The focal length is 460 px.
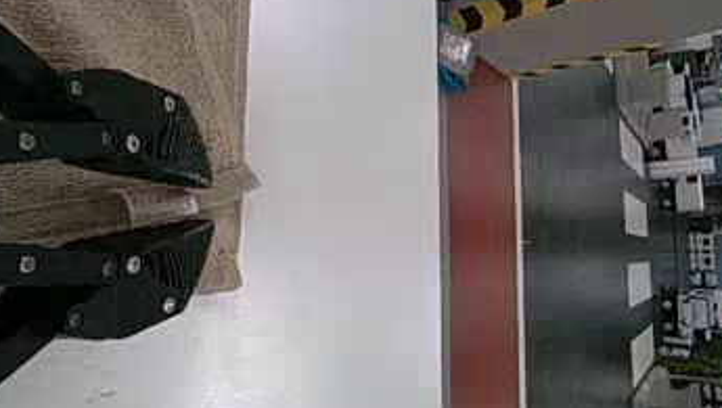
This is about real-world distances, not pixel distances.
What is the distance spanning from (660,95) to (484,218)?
4.50m

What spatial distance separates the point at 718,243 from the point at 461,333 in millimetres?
13976

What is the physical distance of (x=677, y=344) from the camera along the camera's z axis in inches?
293.08

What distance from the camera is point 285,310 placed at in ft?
0.87

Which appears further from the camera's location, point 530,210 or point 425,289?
point 530,210

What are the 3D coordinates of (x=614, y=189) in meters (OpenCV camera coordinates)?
(2.979, -0.173, 5.283)

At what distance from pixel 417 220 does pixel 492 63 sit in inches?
94.79

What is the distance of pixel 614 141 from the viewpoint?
5478mm

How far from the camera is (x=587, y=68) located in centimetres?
462.1

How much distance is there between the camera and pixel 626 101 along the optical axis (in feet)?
18.57

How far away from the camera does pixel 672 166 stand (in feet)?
24.75

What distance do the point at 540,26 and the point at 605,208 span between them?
3.37 metres

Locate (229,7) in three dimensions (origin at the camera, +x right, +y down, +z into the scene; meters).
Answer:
(-0.071, -0.106, 0.243)

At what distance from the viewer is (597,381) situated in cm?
410.3

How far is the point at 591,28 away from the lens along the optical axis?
82.85 inches

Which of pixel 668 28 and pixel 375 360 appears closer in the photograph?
pixel 375 360

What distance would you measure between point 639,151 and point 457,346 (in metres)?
6.27

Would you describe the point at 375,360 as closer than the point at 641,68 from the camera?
Yes

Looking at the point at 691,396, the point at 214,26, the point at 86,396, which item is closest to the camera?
the point at 86,396

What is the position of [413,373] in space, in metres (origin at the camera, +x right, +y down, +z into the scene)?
(0.041, 0.133, 0.357)

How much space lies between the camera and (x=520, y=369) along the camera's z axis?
2723mm

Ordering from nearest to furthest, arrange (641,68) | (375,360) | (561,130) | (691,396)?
1. (375,360)
2. (561,130)
3. (641,68)
4. (691,396)

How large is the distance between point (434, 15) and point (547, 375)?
10.638 feet
